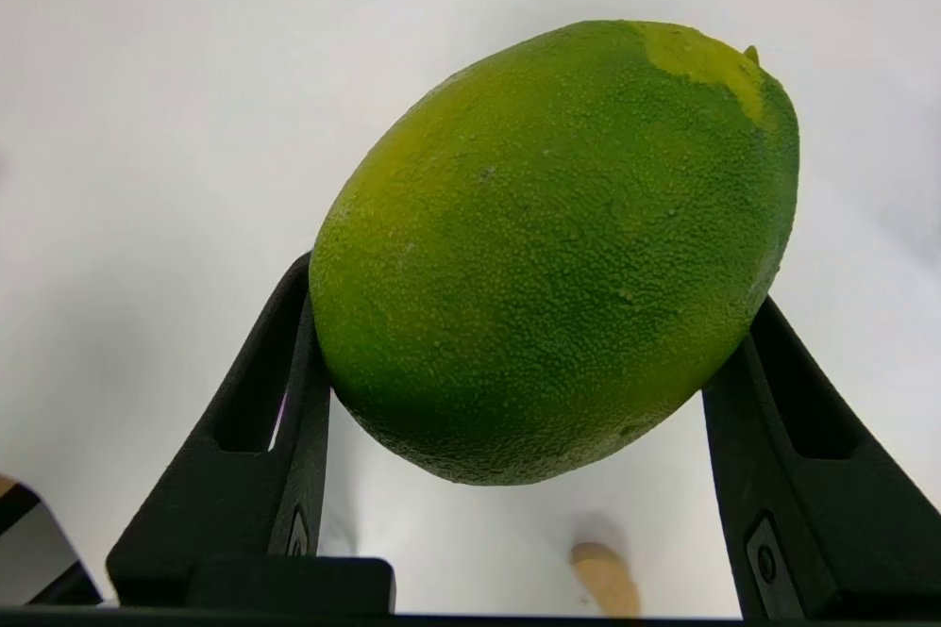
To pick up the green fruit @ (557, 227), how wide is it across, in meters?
Around 0.08 m, I'd say.
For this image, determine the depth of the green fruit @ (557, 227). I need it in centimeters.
Approximately 8 cm.
